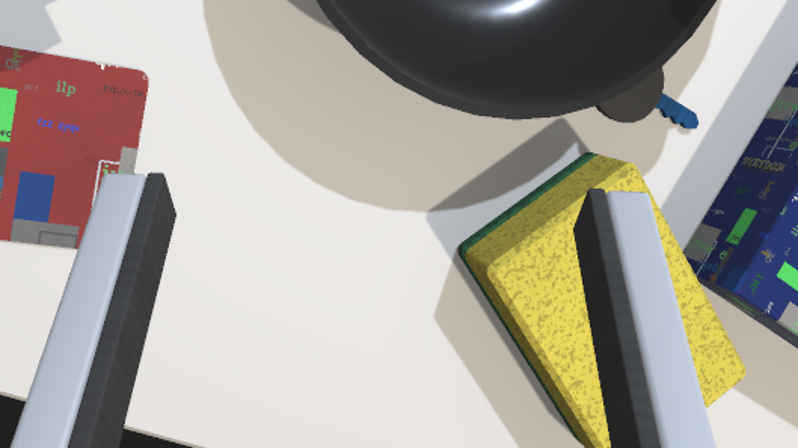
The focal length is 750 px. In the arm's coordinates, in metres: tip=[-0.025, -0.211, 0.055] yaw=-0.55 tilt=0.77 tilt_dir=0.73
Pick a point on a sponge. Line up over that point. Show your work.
Sponge: at (551, 297)
Where the gripper would land if lowered vertically: (274, 120)
Error right in the image: about 0.082 m
Error up in the image: about -0.051 m
Image right, in the arm's axes = (cos(yaw), sin(yaw)) = (cos(-0.55), sin(-0.55)) = (0.853, -0.523)
Image up, in the arm's axes = (-sin(yaw), cos(yaw)) = (0.523, 0.853)
Move = error right * image right + error up * image up = 0.082 * (0.853, -0.523) + (-0.051) * (0.523, 0.853) = (0.043, -0.086) m
New position = tip + move = (-0.025, -0.211) + (0.043, -0.086) = (0.018, -0.297) m
Distance to move = sqrt(0.043^2 + (-0.086)^2) = 0.096 m
Lined up before the move (within 0.02 m)? 0.096 >= 0.02, so no
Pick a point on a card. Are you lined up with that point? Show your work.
Card: at (38, 141)
Where the gripper would land if lowered vertically: (274, 120)
Error right in the image: about -0.067 m
Error up in the image: about -0.006 m
Image right, in the arm's axes = (cos(yaw), sin(yaw)) = (cos(-0.55), sin(-0.55)) = (0.853, -0.523)
Image up, in the arm's axes = (-sin(yaw), cos(yaw)) = (0.523, 0.853)
Move = error right * image right + error up * image up = -0.067 * (0.853, -0.523) + (-0.006) * (0.523, 0.853) = (-0.060, 0.030) m
New position = tip + move = (-0.025, -0.211) + (-0.060, 0.030) = (-0.085, -0.181) m
Distance to move = sqrt((-0.060)^2 + 0.030^2) = 0.067 m
Lined up (within 0.02 m)? 0.067 >= 0.02, so no
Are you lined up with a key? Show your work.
Key: at (646, 103)
Where the gripper would land if lowered vertically: (274, 120)
Error right in the image: about 0.126 m
Error up in the image: about 0.007 m
Image right, in the arm's axes = (cos(yaw), sin(yaw)) = (cos(-0.55), sin(-0.55)) = (0.853, -0.523)
Image up, in the arm's axes = (-sin(yaw), cos(yaw)) = (0.523, 0.853)
Move = error right * image right + error up * image up = 0.126 * (0.853, -0.523) + 0.007 * (0.523, 0.853) = (0.111, -0.060) m
New position = tip + move = (-0.025, -0.211) + (0.111, -0.060) = (0.086, -0.271) m
Distance to move = sqrt(0.111^2 + (-0.060)^2) = 0.126 m
Lined up (within 0.02 m)? 0.126 >= 0.02, so no
